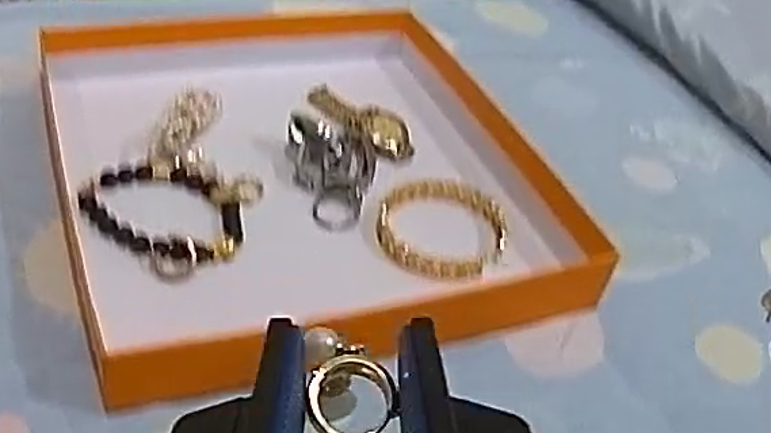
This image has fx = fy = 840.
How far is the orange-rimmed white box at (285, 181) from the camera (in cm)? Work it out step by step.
Real size ≈ 21.3 cm
Edge pixels: (63, 224), (523, 136)
Size in pixels = √((523 − 63)² + (224 − 136)²) = 468 px
Distance from the camera = focal length × real size / size in pixels = 840 × 21.3 / 468 = 38.2 cm
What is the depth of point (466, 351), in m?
0.312
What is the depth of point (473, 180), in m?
0.401
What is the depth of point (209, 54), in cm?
43.5
